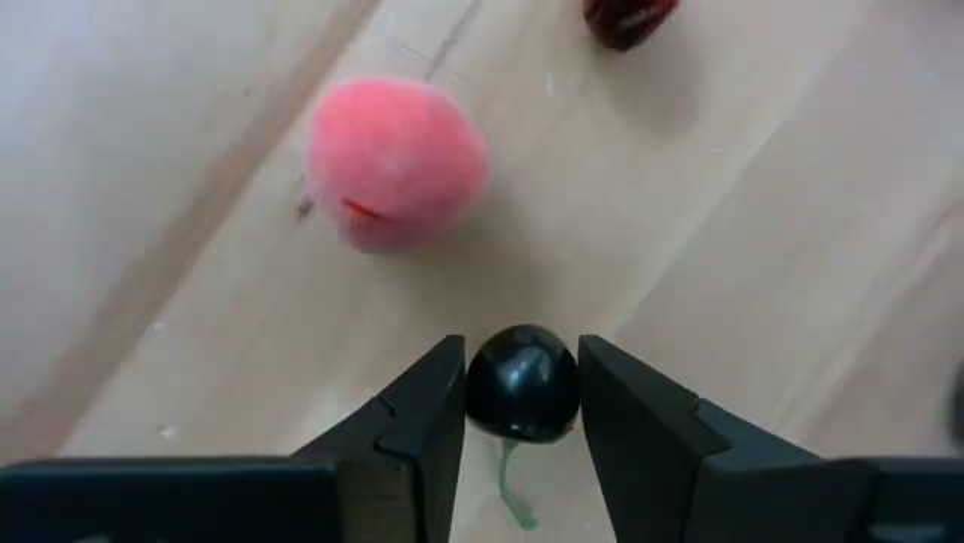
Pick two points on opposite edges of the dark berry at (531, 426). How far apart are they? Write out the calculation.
True size ≈ 2.0 cm
Opposite edges: (476, 426), (573, 426)
Size in the image = 573 - 476 = 97 px
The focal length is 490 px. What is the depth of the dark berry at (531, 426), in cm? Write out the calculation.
Depth = focal length * true size / size in the image = 490 * 2.0 / 97 = 10.1 cm
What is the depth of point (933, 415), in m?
0.136
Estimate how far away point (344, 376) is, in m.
0.113
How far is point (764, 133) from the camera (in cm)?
11.7
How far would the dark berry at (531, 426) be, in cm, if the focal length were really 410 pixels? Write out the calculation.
Depth = focal length * true size / size in the image = 410 * 2.0 / 97 = 8.5 cm
